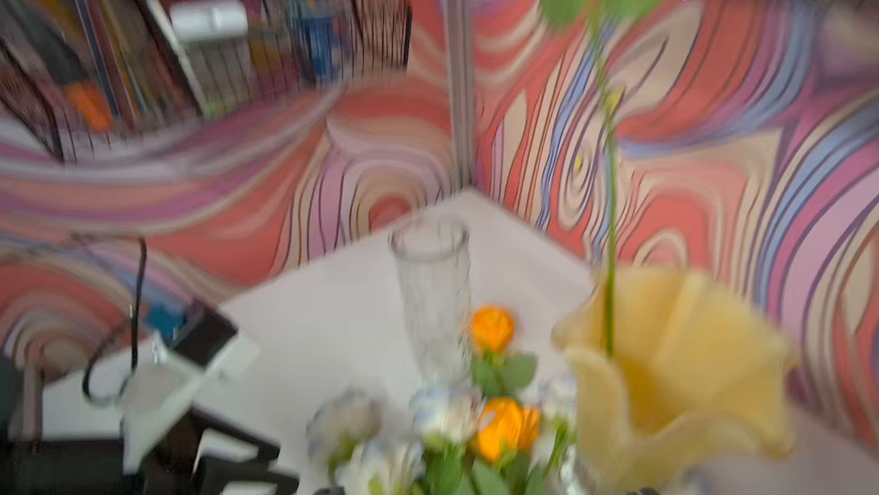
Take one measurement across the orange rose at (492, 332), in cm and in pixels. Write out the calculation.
Actual size ≈ 5.4 cm
Edges: (491, 350), (494, 306)
Size in pixels = √((494 − 491)² + (350 − 306)²) = 44 px
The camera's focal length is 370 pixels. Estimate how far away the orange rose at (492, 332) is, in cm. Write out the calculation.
Distance from the camera = focal length × actual size / size in pixels = 370 × 5.4 / 44 = 45.4 cm
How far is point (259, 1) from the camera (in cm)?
45.7
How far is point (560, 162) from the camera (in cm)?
64.6
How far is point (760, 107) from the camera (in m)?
0.403
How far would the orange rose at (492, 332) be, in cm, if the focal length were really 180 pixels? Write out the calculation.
Distance from the camera = focal length × actual size / size in pixels = 180 × 5.4 / 44 = 22.1 cm
